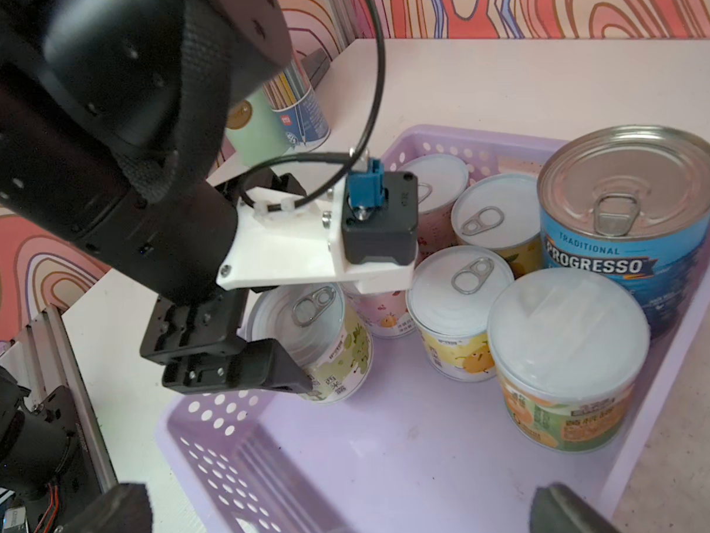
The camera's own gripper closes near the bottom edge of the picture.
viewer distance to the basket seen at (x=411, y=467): 29 cm.
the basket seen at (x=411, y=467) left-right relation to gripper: Right.
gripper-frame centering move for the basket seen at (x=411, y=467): 5 cm right / 15 cm down.
